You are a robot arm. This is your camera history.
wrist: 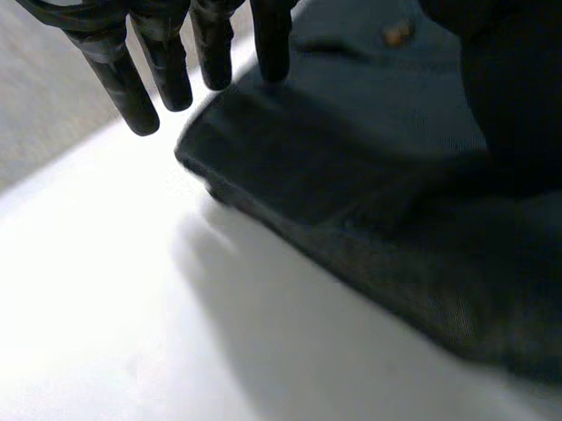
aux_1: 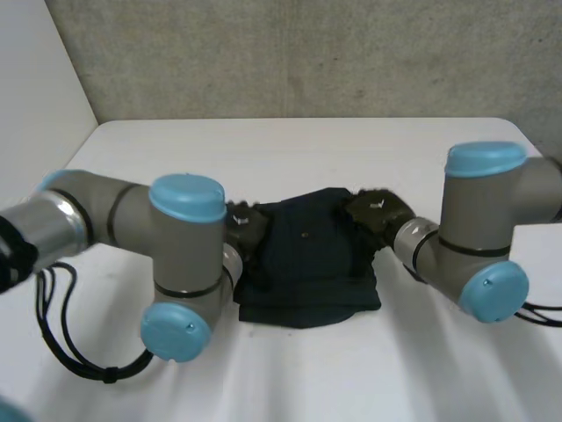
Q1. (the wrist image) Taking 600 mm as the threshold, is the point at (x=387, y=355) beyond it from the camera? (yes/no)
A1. no

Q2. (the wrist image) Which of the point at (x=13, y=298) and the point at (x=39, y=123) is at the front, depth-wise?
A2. point at (x=13, y=298)

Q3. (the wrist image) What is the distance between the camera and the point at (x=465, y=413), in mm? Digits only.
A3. 233

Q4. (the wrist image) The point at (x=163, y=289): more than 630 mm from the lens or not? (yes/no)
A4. no

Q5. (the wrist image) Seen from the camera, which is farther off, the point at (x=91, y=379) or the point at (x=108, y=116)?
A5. point at (x=108, y=116)

